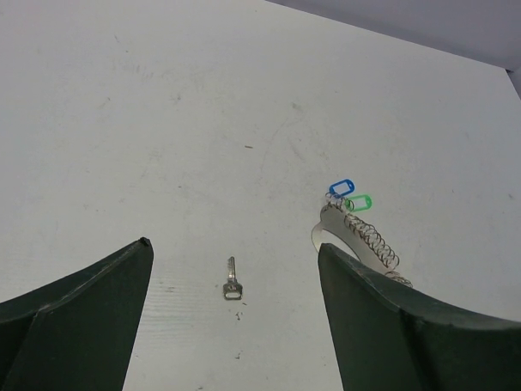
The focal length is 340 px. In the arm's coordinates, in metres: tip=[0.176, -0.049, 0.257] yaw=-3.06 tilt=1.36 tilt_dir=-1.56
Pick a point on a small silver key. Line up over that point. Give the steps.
Small silver key: pixel (232, 288)
Going straight down, the gripper lands at: (169, 322)
Gap right in the image: about 0.069 m
Gap up in the image: about 0.043 m
Image right, in the arm's axes = (cos(yaw), sin(yaw)) = (cos(-3.06), sin(-3.06)) = (-0.997, -0.082)
Image up, in the arm's axes = (-sin(yaw), cos(yaw)) = (0.082, -0.997)
Move = gap right * image right + gap up * image up = 0.069 * (-0.997, -0.082) + 0.043 * (0.082, -0.997) = (-0.065, -0.049) m
Goal = tip + move = (0.176, -0.049) + (-0.065, -0.049) = (0.111, -0.098) m
Length of the move = sqrt((-0.065)^2 + (-0.049)^2) = 0.081 m
Lined up before moving (within 0.02 m)? 0.081 >= 0.02, so no
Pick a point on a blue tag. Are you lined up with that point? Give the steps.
Blue tag: pixel (342, 188)
Going straight down, the gripper lands at: (169, 322)
Gap right in the image: about 0.234 m
Gap up in the image: about 0.205 m
Image right, in the arm's axes = (cos(yaw), sin(yaw)) = (cos(-3.06), sin(-3.06)) = (-0.997, -0.082)
Image up, in the arm's axes = (-sin(yaw), cos(yaw)) = (0.082, -0.997)
Move = gap right * image right + gap up * image up = 0.234 * (-0.997, -0.082) + 0.205 * (0.082, -0.997) = (-0.216, -0.224) m
Goal = tip + move = (0.176, -0.049) + (-0.216, -0.224) = (-0.040, -0.273) m
Length of the move = sqrt((-0.216)^2 + (-0.224)^2) = 0.311 m
Lined up (within 0.02 m)? 0.311 >= 0.02, so no
